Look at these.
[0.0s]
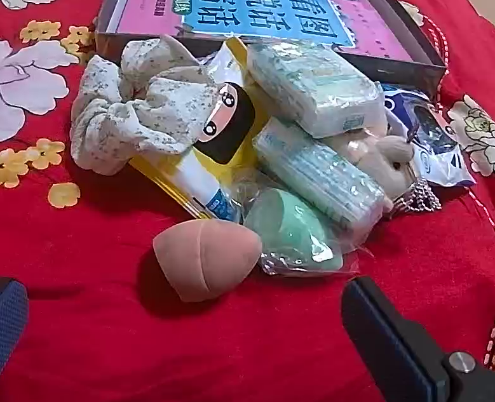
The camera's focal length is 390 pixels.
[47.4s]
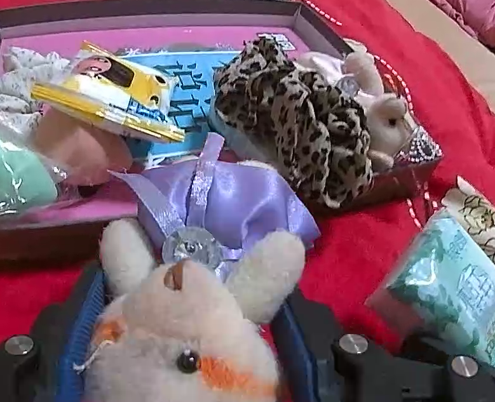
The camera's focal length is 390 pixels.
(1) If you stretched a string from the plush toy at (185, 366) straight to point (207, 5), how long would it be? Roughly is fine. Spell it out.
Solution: Thirteen inches.
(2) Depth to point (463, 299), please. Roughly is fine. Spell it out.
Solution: Five inches.
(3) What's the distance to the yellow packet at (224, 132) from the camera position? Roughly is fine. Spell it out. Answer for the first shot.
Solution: Nine inches.
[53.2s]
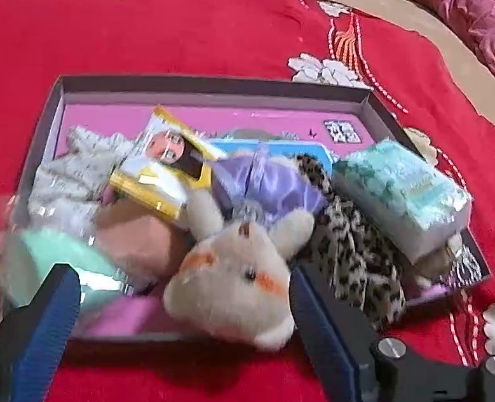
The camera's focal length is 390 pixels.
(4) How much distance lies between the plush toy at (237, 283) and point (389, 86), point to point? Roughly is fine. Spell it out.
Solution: Fifteen inches.
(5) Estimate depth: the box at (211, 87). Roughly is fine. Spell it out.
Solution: Thirteen inches.
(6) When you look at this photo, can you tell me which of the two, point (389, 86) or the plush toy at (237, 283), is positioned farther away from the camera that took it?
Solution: Point (389, 86).
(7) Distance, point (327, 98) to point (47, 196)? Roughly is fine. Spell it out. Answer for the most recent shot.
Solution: Eleven inches.
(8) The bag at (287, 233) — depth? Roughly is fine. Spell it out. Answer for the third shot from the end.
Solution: Eight inches.
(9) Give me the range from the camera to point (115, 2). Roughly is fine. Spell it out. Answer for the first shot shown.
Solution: Twelve inches.
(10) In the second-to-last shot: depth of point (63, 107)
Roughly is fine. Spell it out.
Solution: Seven inches.
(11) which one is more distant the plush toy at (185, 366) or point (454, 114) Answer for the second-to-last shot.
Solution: Point (454, 114).
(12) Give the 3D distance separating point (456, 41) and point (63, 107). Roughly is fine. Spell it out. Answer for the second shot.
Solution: Twenty-six inches.
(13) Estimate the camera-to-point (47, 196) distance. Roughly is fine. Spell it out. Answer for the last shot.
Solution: Eight inches.
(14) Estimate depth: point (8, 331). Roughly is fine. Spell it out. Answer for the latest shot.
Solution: Three inches.
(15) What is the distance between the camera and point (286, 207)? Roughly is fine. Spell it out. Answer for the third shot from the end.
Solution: Eight inches.
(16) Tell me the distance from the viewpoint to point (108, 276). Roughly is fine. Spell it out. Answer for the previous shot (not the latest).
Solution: Four inches.
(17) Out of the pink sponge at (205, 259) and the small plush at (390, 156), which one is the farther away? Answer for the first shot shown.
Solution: The small plush.
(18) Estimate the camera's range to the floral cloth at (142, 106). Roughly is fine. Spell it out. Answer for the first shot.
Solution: Eight inches.
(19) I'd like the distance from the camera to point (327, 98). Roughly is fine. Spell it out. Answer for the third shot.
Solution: Fifteen inches.
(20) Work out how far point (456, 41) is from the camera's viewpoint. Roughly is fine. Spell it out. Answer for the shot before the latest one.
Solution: Twenty-three inches.
